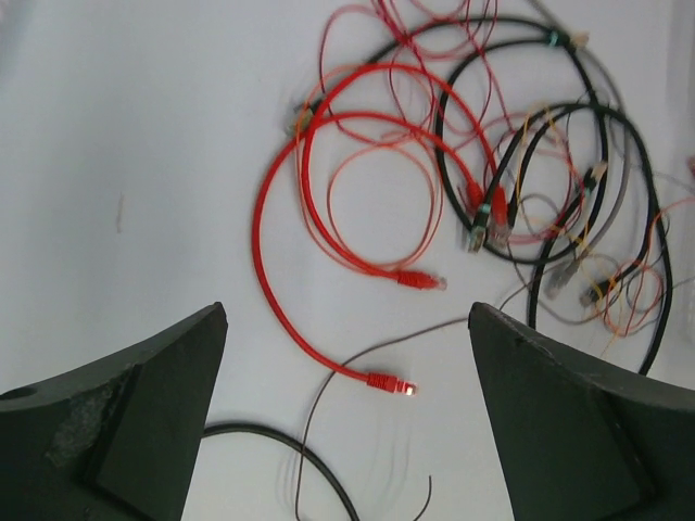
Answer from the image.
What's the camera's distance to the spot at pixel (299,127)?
313 mm
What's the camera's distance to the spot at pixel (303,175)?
317 mm
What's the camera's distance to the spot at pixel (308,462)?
323 mm
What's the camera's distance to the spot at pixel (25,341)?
256 mm
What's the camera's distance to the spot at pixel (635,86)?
481 mm
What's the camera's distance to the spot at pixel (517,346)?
107 mm
